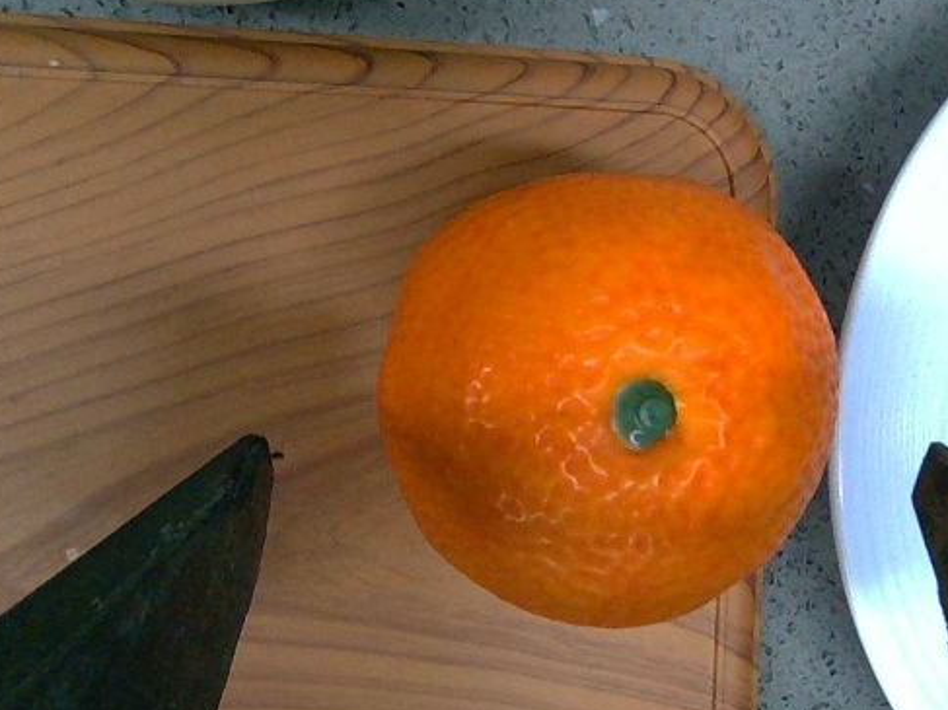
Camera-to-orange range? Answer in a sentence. Measured from the camera, the orange is 10.1 cm away.
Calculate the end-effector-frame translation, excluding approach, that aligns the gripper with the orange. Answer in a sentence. Before approaching the orange, the arm must first move 0.2 cm right and 1.1 cm up.
